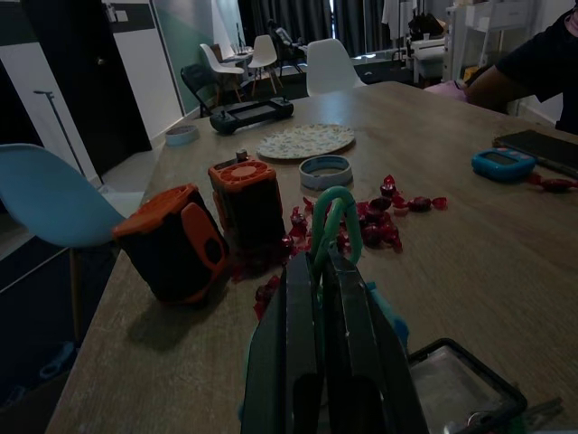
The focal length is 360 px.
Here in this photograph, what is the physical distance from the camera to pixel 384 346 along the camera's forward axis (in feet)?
0.23

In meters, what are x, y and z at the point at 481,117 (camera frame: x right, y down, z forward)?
(0.361, -0.193, 0.680)

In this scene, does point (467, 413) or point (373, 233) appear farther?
point (373, 233)

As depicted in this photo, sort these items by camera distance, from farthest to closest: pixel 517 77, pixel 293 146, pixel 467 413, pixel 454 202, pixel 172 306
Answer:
pixel 517 77 > pixel 293 146 > pixel 454 202 > pixel 172 306 > pixel 467 413

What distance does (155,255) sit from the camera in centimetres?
30.8

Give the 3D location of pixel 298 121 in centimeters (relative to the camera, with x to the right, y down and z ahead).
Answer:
(1.9, -22.9, 85.1)

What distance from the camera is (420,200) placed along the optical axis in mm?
427

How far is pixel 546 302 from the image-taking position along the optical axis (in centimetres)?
27.7

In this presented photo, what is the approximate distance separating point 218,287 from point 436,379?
0.21 meters

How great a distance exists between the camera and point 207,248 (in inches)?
13.13

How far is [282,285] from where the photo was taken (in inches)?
3.35

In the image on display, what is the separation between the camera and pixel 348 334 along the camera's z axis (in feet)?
0.23

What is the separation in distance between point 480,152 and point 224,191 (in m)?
0.36

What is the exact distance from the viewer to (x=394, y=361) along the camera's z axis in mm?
69

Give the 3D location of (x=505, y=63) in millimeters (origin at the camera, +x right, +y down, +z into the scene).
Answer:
(679, -491, 1134)

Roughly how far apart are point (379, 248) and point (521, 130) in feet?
1.30

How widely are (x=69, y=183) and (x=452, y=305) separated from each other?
102.7 centimetres

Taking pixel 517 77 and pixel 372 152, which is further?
pixel 517 77

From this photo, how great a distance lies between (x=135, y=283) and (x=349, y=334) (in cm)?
36.2

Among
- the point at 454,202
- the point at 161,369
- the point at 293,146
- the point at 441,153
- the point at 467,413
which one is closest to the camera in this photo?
the point at 467,413

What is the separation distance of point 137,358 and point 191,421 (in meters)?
0.08

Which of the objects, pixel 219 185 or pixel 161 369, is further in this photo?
pixel 219 185

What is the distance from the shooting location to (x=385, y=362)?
6.8 cm
